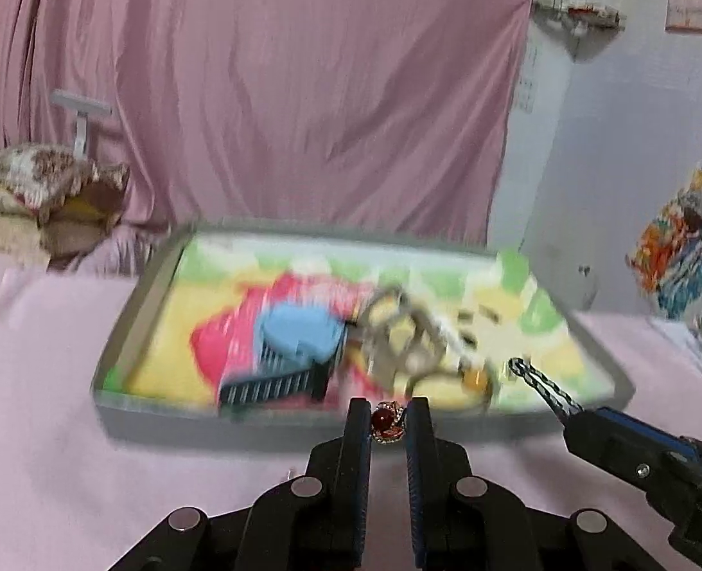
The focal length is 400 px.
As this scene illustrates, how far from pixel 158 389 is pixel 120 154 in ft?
3.740

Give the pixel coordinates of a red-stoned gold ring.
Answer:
[386,422]

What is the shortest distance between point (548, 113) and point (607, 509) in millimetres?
1388

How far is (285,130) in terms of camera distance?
114.3cm

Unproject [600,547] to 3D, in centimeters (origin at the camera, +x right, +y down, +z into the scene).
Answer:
(4.5, 4.8, 4.9)

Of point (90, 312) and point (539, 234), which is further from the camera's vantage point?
point (539, 234)

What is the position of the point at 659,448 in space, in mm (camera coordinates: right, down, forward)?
(105, 55, 96)

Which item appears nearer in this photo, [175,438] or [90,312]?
[175,438]

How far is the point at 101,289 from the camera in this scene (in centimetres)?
29.4

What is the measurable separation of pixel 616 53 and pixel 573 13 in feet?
0.649

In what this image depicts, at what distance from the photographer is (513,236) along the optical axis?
1417 mm

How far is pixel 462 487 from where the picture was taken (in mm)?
72

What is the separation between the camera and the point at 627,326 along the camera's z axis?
1.259 ft

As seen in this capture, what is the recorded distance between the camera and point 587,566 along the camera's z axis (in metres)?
0.046

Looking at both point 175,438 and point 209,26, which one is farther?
point 209,26

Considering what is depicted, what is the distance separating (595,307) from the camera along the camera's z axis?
1.032m

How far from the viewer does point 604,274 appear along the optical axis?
1002 mm

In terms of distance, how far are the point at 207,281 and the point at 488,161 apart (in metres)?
1.163
